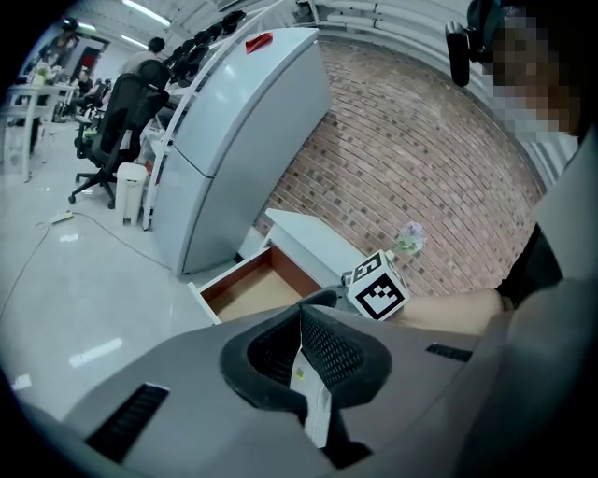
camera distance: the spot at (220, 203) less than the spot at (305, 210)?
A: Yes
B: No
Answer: A
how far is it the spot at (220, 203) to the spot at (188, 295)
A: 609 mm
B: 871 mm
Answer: A
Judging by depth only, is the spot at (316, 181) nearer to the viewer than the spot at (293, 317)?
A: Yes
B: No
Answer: B
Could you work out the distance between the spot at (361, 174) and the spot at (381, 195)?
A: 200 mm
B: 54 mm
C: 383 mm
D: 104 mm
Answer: A
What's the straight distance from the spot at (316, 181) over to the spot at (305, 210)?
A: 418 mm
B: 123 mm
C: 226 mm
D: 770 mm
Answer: C
